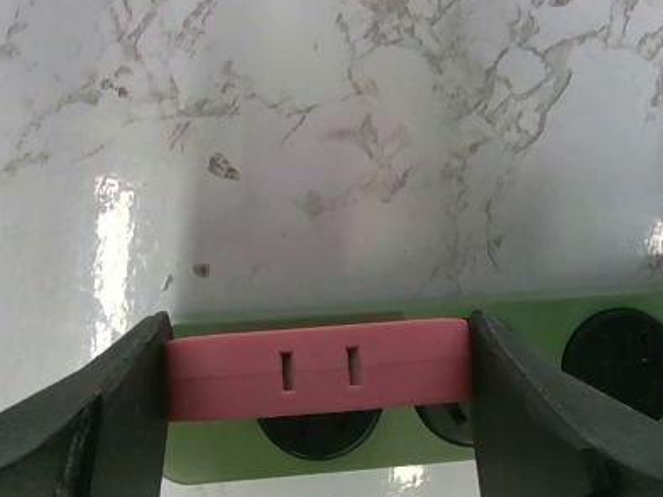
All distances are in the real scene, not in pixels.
[INFO] spatial distance the spot at pixel x=403, y=34 to the spot at pixel x=658, y=51: 9.1 centimeters
[INFO] farther one between the spot at pixel x=381, y=252 and the spot at pixel x=295, y=344: The spot at pixel x=381, y=252
[INFO] the spot at pixel x=193, y=377 distance from viewpoint: 13.2 centimeters
[INFO] the spot at pixel x=658, y=51 depth: 22.9 centimeters
[INFO] sensor-to-spot at pixel x=648, y=472 distance: 6.6 centimeters
[INFO] the spot at pixel x=295, y=344 to the spot at pixel x=193, y=377 straight line: 2.2 centimeters
